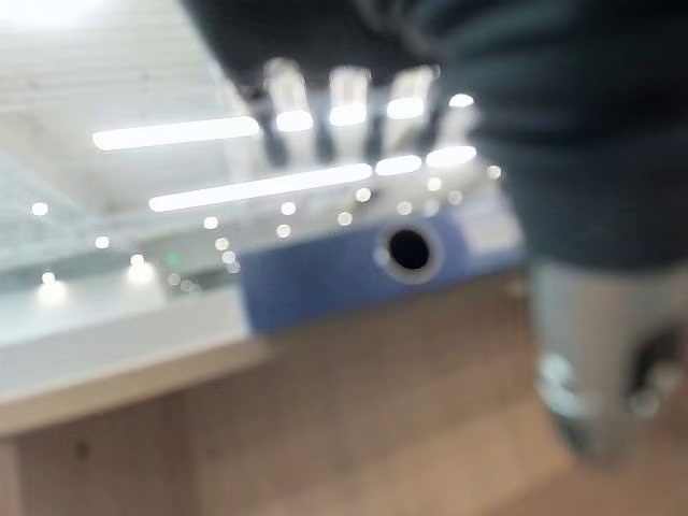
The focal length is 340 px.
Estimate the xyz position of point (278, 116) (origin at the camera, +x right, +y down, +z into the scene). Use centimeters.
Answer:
(-2.5, -5.6, 11.7)

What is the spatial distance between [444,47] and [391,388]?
1.356 ft

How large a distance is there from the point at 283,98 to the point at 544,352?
13.7 cm

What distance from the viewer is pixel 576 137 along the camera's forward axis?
62 mm

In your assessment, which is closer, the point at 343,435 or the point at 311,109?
the point at 311,109

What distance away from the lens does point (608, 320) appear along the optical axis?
0.09 m

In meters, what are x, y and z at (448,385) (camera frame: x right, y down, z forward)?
(0.129, 0.142, 0.444)

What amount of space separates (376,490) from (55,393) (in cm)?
34.4

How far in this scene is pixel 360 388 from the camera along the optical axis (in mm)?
424

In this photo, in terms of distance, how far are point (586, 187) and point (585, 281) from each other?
0.03 m

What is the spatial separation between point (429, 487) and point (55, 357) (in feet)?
1.35

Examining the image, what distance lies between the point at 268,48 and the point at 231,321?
0.22 metres

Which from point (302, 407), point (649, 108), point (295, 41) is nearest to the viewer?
point (649, 108)

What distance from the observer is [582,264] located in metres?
0.08

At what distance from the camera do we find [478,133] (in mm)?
73

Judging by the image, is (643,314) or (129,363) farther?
(129,363)

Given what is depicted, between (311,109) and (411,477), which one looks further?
(411,477)

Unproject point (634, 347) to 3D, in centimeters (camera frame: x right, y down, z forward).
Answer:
(7.8, 1.9, 9.3)

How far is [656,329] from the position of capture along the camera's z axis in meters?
0.09

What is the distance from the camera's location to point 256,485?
0.38 metres

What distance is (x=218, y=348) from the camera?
0.827ft

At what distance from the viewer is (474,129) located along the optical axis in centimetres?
7.3

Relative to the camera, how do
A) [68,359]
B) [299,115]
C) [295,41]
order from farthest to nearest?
[68,359] > [299,115] > [295,41]
